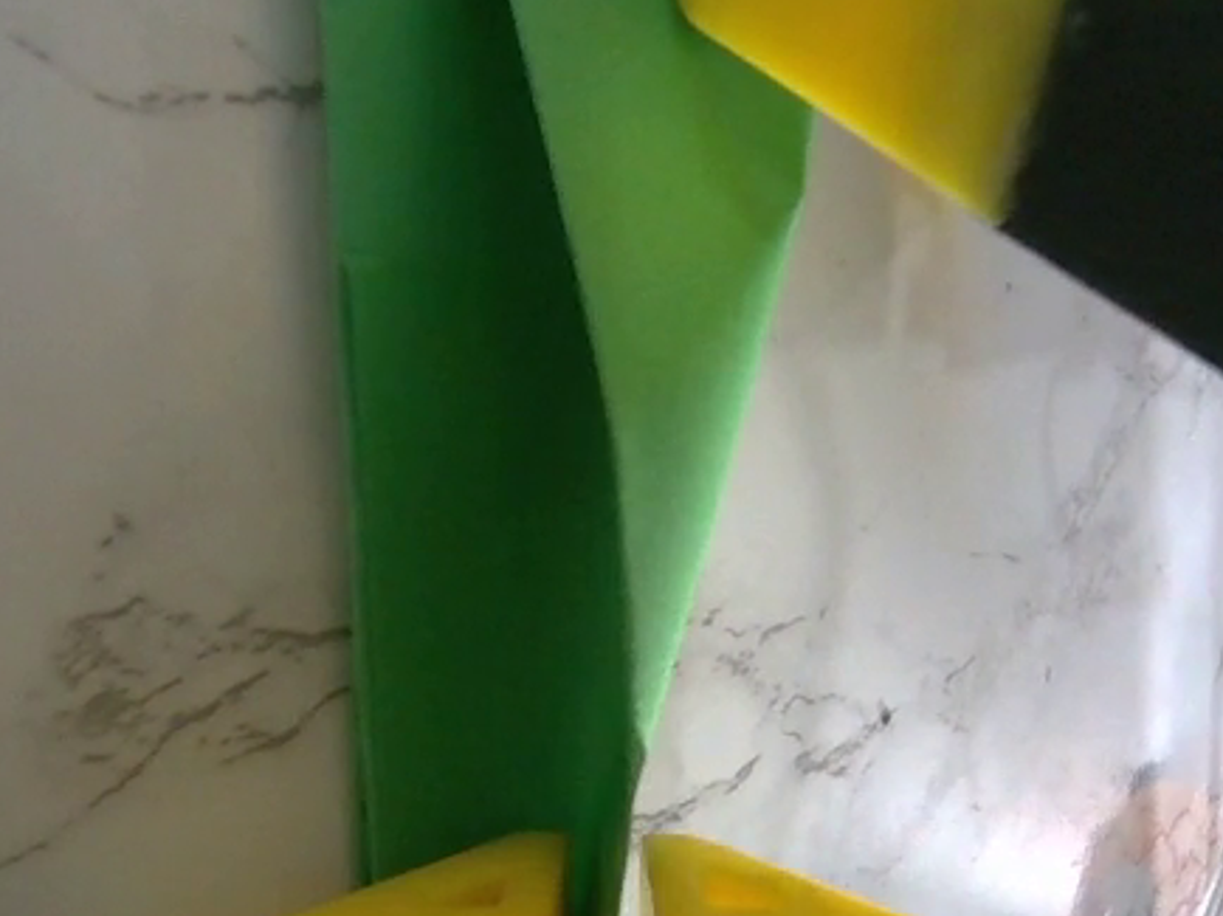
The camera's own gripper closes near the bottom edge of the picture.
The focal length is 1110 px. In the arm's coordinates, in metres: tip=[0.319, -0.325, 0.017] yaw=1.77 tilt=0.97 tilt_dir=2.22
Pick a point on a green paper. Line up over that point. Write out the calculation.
Green paper: pixel (562, 249)
Spot straight below the gripper: (604, 891)
Error right in the picture ≈ -0.001 m
Error up in the picture ≈ 0.053 m
Picture right, in the arm's axes = (cos(yaw), sin(yaw)) = (cos(1.77), sin(1.77)) = (-0.198, 0.980)
Picture up, in the arm's axes = (-sin(yaw), cos(yaw)) = (-0.980, -0.198)
Move = error right × picture right + error up × picture up = -0.001 × (-0.198, 0.980) + 0.053 × (-0.980, -0.198) = (-0.052, -0.011) m
Goal = tip + move = (0.319, -0.325) + (-0.052, -0.011) = (0.267, -0.336) m
Length of the move = √((-0.052)² + (-0.011)²) = 0.053 m
Lined up to begin with (within 0.02 m)? 0.053 ≥ 0.02, so no
